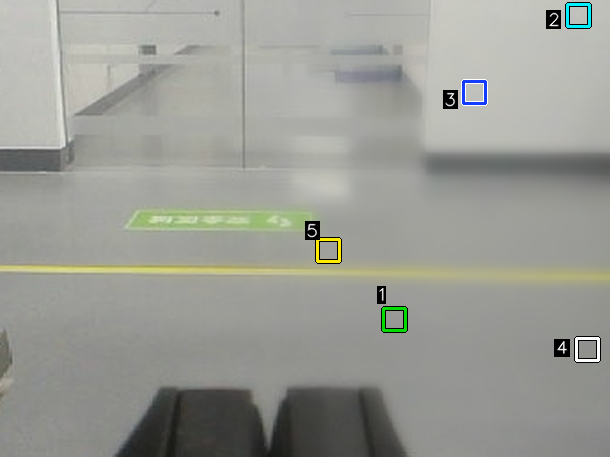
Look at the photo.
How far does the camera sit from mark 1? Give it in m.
2.58
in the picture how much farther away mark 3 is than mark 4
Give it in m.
1.83
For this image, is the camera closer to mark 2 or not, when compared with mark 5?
No
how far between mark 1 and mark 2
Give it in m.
2.25
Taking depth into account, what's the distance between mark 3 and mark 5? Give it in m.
1.48
